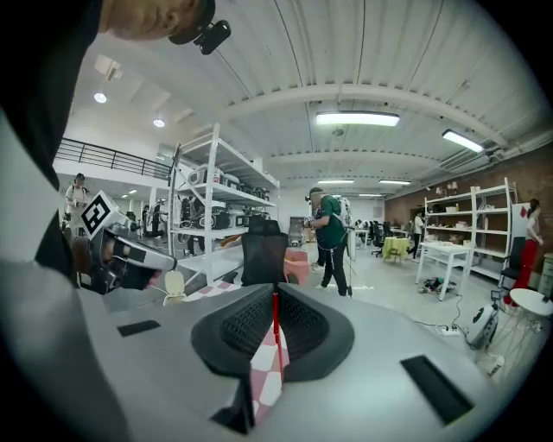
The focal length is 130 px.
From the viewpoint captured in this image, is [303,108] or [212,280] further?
[303,108]

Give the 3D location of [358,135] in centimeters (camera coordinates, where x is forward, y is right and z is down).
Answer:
(217.3, 172.2, -175.8)

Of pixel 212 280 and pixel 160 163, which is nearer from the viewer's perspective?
pixel 212 280

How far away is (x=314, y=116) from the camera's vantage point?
1837mm

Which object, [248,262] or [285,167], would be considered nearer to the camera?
[248,262]

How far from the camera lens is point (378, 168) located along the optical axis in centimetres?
348.2

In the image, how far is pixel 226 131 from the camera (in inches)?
85.92

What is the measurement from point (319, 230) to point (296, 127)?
2.02 meters

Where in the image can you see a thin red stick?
(276, 322)

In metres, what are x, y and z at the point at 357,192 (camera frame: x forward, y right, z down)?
(5.045, 3.535, -1.176)

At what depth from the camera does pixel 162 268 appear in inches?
6.59

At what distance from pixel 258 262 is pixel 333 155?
3205mm

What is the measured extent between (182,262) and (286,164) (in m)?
3.88

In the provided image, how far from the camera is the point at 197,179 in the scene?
3.709 ft

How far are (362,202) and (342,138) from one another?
12.542 feet

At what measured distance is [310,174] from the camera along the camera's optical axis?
16.231 ft

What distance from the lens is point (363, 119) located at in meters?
1.31

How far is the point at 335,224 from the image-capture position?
1.56 m
